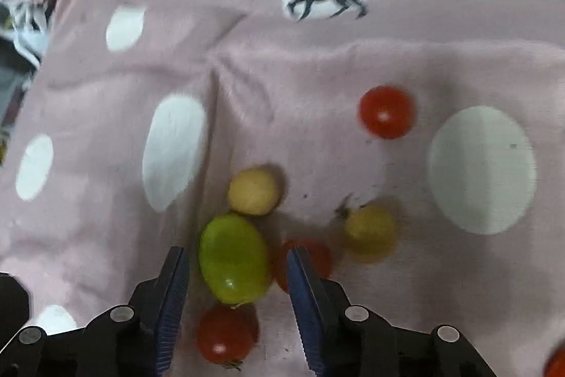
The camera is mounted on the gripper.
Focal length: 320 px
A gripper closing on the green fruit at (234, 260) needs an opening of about 3.3 cm.
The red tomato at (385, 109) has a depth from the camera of 14.2 cm.
